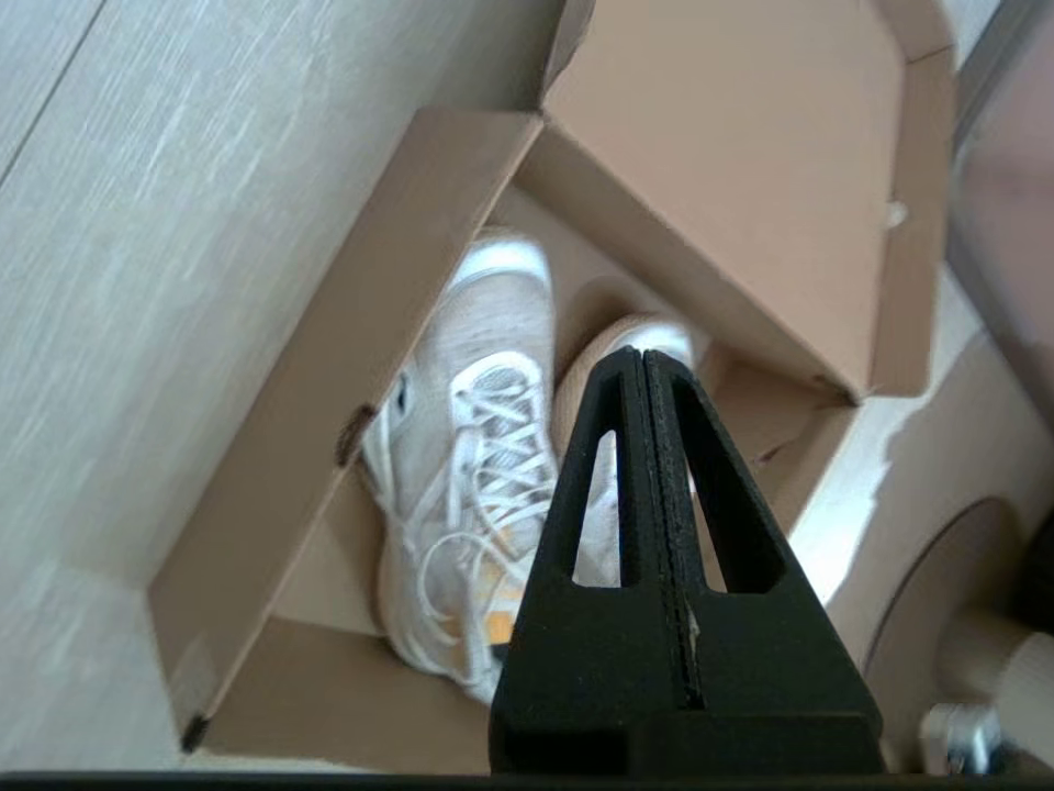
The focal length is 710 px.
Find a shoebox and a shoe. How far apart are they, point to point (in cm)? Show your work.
Shoebox: at (722, 168), depth ≈ 37.2 cm
Shoe: at (459, 452), depth ≈ 36.8 cm
Gap in the image plane ≈ 20.2 cm
Depth gap = 37.2 - 36.8 = 0.4 cm
Straight-line distance = sqrt(gap in the image plane^2 + depth gap^2) = sqrt(20.2^2 + 0.4^2) = 20.2 cm
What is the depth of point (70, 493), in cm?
33.2
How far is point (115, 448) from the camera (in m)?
0.336
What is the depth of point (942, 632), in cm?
95.5
